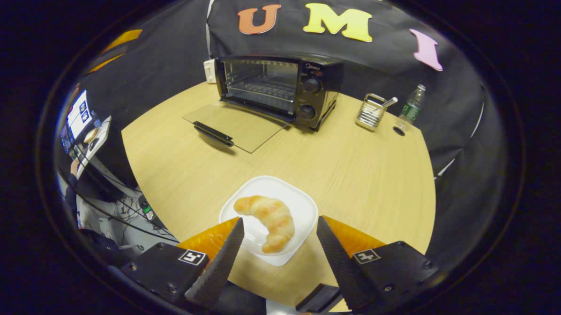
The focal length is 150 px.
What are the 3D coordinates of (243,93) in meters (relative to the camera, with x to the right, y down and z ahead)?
(-0.116, -0.235, 0.430)

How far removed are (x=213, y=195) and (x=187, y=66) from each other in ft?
3.148

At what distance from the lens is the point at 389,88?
524 millimetres

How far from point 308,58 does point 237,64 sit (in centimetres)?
26.2

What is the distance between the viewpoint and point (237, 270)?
16.4 cm

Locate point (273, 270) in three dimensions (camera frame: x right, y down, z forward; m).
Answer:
(-0.011, 0.198, 0.167)

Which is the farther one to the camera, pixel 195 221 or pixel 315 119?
pixel 315 119

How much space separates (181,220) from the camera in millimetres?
216

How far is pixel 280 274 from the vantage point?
16.2 cm

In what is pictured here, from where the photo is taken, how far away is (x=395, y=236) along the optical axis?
18.6 cm

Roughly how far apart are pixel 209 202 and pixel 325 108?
1.199 feet

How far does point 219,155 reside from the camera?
0.332m

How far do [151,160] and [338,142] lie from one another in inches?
20.72

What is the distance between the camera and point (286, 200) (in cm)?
25.7

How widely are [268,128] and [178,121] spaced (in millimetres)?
336

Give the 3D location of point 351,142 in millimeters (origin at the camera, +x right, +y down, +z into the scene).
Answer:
(190, -45, 370)

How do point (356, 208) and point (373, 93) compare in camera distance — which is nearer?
point (356, 208)

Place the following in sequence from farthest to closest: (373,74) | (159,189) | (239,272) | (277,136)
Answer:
1. (373,74)
2. (277,136)
3. (159,189)
4. (239,272)

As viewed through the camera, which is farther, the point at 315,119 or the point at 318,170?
the point at 315,119

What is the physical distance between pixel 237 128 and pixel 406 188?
0.482 m

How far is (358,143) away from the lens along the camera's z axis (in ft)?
1.214

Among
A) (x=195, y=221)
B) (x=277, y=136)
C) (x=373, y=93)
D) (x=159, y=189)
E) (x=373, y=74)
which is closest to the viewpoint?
(x=195, y=221)

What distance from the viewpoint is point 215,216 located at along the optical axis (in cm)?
23.1
